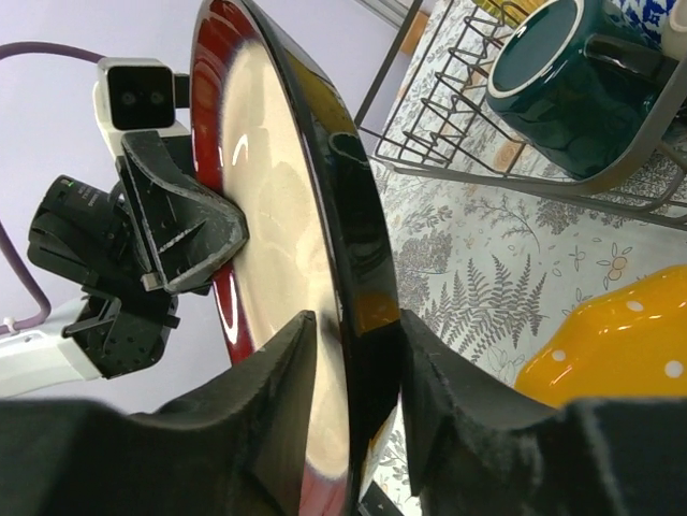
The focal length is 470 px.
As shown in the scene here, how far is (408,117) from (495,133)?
267 mm

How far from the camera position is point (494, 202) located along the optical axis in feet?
1.428

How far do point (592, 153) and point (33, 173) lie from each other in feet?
2.493

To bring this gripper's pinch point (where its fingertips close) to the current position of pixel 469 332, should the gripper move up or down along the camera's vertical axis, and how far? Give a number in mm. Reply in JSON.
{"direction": "down", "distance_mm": 44}

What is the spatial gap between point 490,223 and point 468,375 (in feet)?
1.190

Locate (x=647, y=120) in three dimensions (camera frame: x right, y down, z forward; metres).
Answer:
(0.115, -0.052, 0.171)

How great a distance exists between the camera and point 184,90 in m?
0.325

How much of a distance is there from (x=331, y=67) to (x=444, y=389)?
0.868 metres

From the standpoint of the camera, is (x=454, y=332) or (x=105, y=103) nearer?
(x=105, y=103)

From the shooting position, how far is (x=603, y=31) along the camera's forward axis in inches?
9.43

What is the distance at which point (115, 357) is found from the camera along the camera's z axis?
15.11 inches

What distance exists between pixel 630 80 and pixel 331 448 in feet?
0.783

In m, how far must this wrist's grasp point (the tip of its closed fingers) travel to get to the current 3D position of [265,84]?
0.095

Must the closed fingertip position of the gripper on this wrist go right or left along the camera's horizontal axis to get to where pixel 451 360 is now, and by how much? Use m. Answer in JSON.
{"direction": "right", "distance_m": 0.019}

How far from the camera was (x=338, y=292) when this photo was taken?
0.110m

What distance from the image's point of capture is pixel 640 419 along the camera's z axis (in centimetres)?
3.2

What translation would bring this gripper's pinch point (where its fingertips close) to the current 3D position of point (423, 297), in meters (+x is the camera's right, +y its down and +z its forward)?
(0.079, 0.021, 0.330)

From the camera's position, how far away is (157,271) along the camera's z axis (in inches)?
10.94

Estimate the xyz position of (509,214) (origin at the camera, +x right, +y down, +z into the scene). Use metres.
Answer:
(0.148, -0.039, 0.409)

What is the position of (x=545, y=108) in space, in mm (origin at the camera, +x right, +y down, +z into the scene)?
(116, -86, 262)

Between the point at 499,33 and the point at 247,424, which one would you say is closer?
the point at 247,424

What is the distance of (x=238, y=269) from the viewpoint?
10.20 inches

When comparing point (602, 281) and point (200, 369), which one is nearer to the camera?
point (602, 281)

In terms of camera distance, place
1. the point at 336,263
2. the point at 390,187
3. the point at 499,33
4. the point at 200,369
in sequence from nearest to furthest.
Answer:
the point at 336,263, the point at 499,33, the point at 390,187, the point at 200,369

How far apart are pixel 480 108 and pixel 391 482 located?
1.330 feet

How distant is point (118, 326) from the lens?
369 millimetres

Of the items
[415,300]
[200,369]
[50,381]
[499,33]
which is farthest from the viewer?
[200,369]
